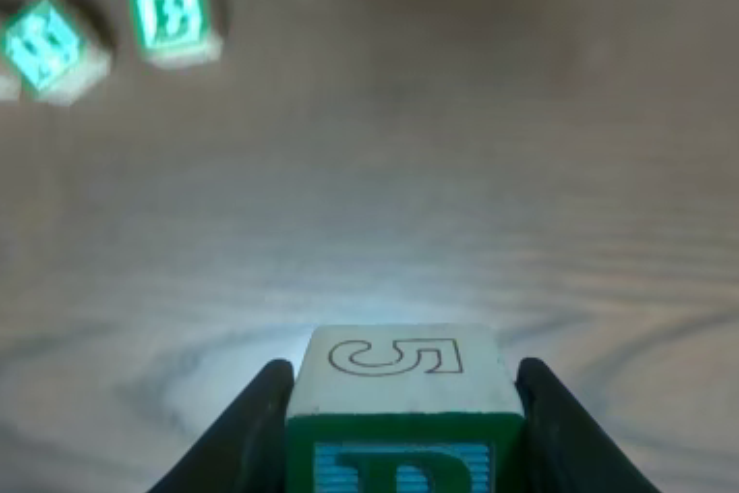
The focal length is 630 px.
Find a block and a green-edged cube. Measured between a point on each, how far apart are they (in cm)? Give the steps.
Block: pixel (403, 410), depth ≈ 7.4 cm
Green-edged cube: pixel (55, 51), depth ≈ 26.0 cm
Difference across the image ≈ 16.3 cm
Depth difference = 26.0 - 7.4 = 18.6 cm
Total distance = sqrt(difference across the image^2 + depth difference^2) = sqrt(16.3^2 + 18.6^2) = 24.7 cm
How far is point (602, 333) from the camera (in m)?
0.305
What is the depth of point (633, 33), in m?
0.305
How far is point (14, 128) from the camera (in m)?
0.288
